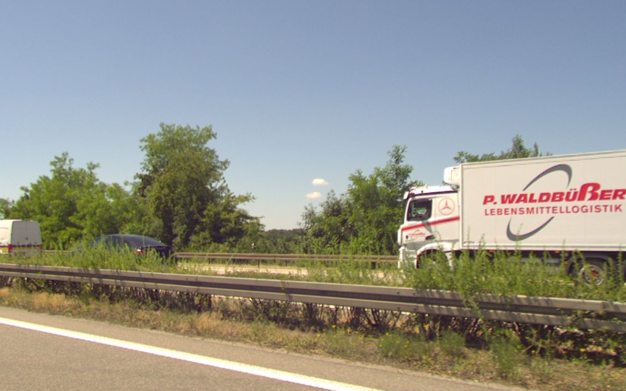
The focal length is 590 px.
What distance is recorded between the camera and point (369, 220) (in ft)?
107

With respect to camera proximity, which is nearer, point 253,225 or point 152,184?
point 253,225

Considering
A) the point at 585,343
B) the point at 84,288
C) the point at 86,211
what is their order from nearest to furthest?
1. the point at 585,343
2. the point at 84,288
3. the point at 86,211

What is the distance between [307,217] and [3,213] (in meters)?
40.7

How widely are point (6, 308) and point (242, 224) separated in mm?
31494

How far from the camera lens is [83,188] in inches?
2087

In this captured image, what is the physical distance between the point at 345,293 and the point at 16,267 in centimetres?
910

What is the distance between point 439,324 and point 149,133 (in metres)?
47.2

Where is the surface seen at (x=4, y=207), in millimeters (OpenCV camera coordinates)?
(-33909, 1232, 60901)

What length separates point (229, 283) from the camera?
9.39 meters

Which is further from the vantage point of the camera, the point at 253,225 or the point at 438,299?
the point at 253,225

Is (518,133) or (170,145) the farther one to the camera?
(170,145)

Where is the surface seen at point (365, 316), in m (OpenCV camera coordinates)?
(0.83, 1.93, 9.61)

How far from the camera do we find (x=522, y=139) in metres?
31.8

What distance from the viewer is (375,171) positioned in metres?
33.6

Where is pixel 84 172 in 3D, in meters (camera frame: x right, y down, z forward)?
(-22.57, -2.33, 55.88)

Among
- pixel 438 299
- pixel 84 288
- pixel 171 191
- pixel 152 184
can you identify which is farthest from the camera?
pixel 152 184

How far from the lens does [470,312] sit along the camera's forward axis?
728cm

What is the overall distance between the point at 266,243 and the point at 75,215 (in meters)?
22.6

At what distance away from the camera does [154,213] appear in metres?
43.6

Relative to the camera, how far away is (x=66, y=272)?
12.1 metres

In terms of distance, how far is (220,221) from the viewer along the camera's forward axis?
4076 centimetres

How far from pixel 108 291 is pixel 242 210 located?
30.8 meters
